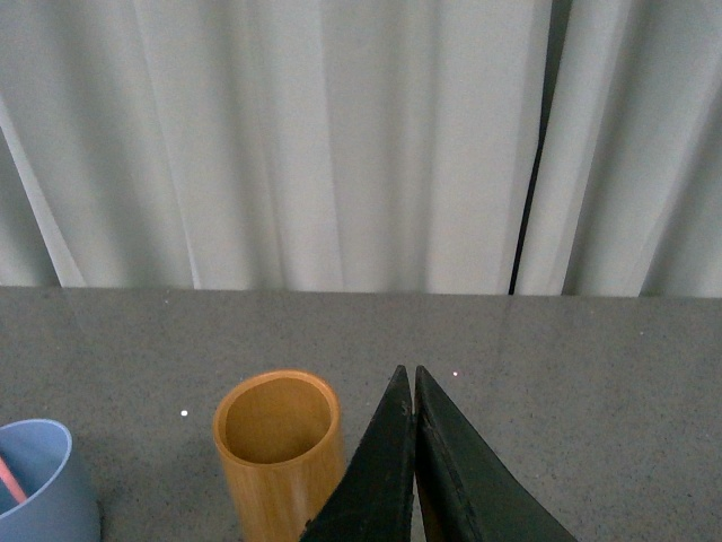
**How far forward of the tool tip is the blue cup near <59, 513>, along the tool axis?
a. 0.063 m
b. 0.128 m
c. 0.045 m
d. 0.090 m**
d.

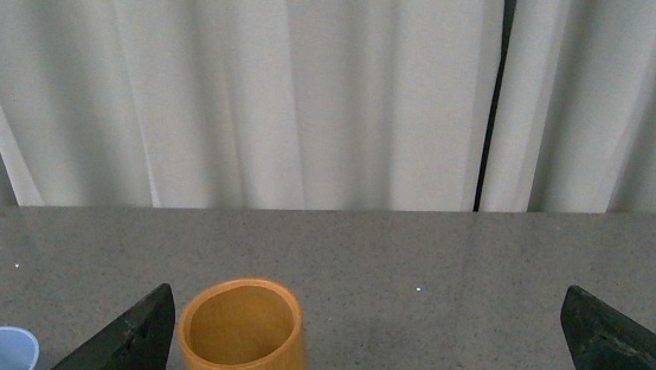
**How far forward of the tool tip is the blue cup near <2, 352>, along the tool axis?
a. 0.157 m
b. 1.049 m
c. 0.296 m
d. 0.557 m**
a.

